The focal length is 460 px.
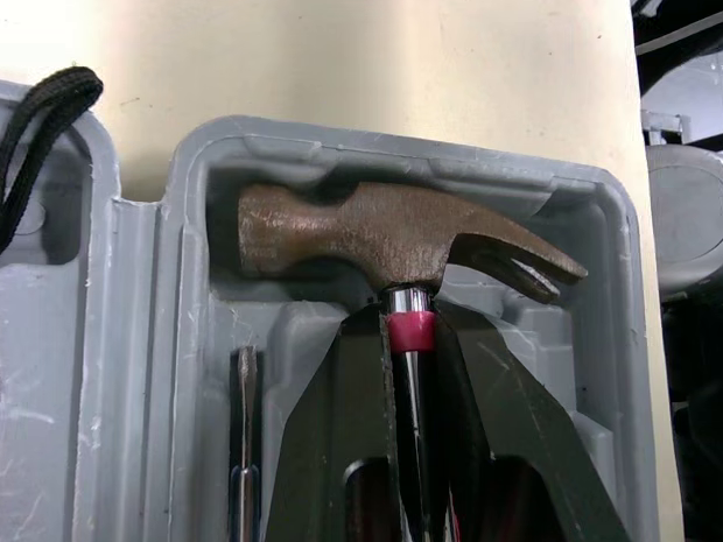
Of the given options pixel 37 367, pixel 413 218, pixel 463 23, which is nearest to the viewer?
pixel 37 367

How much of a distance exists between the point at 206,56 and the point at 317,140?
3.7 cm

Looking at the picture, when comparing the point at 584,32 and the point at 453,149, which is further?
the point at 584,32

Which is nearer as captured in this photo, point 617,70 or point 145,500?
point 145,500

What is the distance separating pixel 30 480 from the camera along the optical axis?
7.4cm

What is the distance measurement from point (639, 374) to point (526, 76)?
8.9 centimetres

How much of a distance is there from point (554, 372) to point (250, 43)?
0.11 meters

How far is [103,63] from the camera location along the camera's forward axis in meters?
0.10

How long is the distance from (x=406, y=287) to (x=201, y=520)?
0.189 feet

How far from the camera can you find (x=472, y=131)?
4.92 inches

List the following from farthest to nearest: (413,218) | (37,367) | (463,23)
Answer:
(463,23) > (413,218) > (37,367)

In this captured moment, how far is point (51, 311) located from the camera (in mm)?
78

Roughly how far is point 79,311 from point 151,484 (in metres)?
0.03

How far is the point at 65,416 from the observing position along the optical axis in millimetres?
76

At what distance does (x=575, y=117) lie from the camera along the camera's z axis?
0.14 m

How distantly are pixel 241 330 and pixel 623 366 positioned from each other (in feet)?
0.31

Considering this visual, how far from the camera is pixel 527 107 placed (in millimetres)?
132

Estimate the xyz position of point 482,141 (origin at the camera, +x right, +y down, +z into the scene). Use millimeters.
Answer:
(33, -35, 125)

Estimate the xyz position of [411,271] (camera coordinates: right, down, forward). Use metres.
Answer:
(0.010, 0.000, 0.094)

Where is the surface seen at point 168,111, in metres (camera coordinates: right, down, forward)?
(-0.043, -0.036, 0.104)

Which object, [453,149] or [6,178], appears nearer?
[6,178]

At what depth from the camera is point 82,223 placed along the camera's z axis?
81 mm

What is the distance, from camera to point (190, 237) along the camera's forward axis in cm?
8.8
